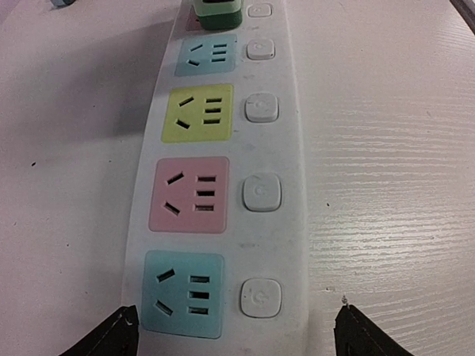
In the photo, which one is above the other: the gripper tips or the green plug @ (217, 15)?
the green plug @ (217, 15)

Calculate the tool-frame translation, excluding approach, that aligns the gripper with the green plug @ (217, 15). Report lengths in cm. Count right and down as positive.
[-1.2, -11.9]

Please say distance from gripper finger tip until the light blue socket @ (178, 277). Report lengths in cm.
2.9

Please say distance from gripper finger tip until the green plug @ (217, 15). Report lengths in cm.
15.9

